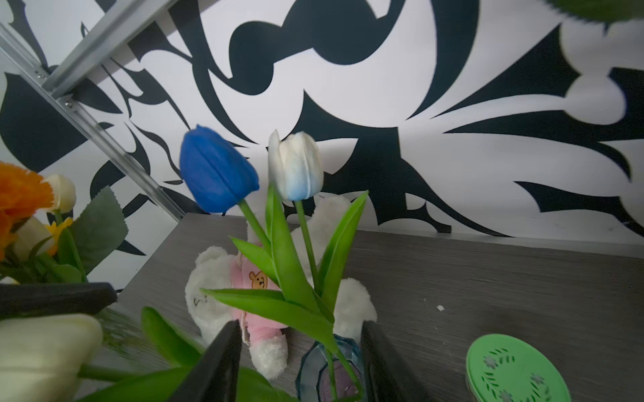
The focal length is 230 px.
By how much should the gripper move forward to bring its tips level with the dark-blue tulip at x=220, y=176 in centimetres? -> 3.9 centimeters
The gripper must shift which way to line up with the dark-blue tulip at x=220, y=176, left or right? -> Left
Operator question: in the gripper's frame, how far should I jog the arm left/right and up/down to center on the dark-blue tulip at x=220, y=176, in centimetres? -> 4.4 centimeters left; 5.0 centimeters up
